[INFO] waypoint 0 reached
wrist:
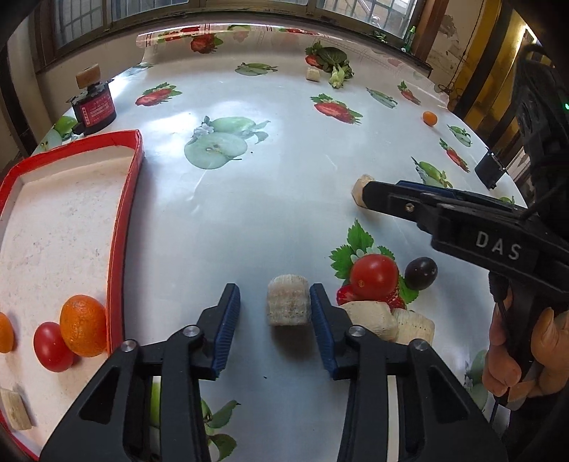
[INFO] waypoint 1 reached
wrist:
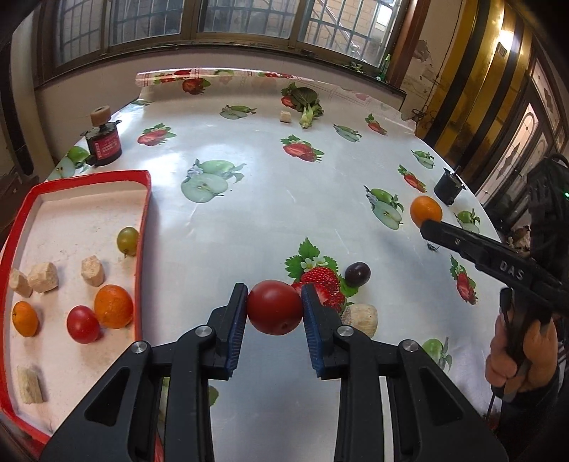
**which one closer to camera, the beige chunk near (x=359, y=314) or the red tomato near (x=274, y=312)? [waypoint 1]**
The red tomato, it seems.

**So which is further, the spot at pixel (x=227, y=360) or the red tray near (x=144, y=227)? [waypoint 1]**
The red tray near (x=144, y=227) sits farther back.

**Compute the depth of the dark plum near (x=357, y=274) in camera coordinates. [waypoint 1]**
Estimated at 20 cm.

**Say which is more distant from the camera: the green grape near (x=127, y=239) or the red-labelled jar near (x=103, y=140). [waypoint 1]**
My answer is the red-labelled jar.

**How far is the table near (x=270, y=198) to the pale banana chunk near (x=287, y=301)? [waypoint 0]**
That's roughly 8 cm.

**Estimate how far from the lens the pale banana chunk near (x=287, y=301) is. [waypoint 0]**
Close to 11 cm.

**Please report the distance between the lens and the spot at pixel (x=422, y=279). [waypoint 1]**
Around 24 cm.

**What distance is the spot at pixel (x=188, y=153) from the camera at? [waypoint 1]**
Close to 31 cm.

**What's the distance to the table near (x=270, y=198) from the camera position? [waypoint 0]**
I'd say 17 cm.

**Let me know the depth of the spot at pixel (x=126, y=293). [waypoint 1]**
14 cm, roughly.

